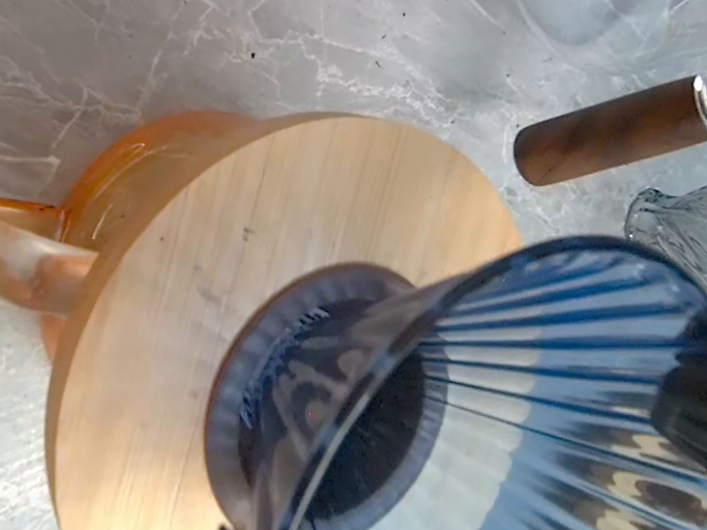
Q1. Which is at less depth: the lid seen at (205, 254) or point (333, 528)?
A1. The lid seen at (205, 254) is closest.

Q2. Which is the more faraway one, point (211, 357) or point (204, 83)?
A2. Point (204, 83) sits farther back.

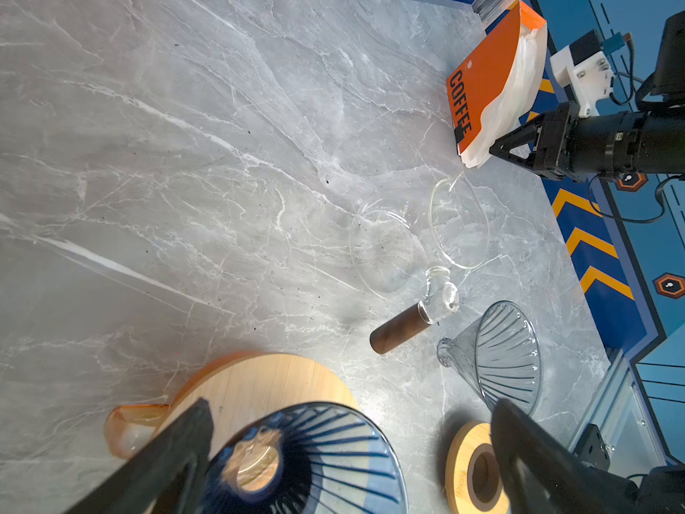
Q3. Which is at less depth: the orange packet seen at (482, 89) or the blue dripper seen at (309, 454)?
A3. The blue dripper is closest.

Q4. Which is the more faraway one, point (497, 42) or the wooden stand seen at (255, 382)?
A4. Point (497, 42) sits farther back.

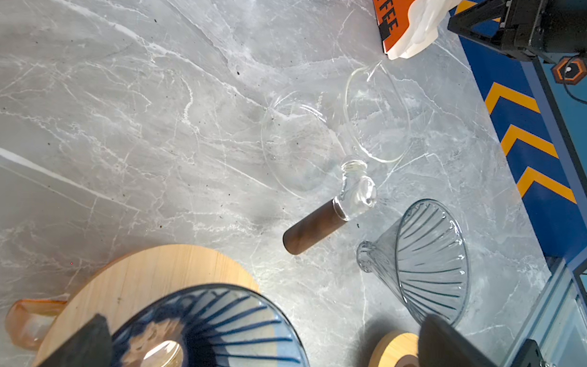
Q5. Which is at less depth: the blue dripper seen at (242, 345) or point (550, 353)?
A5. The blue dripper seen at (242, 345) is closest.

Q6. Which is the more faraway one, point (513, 166) or point (342, 52)?
A6. Point (513, 166) sits farther back.

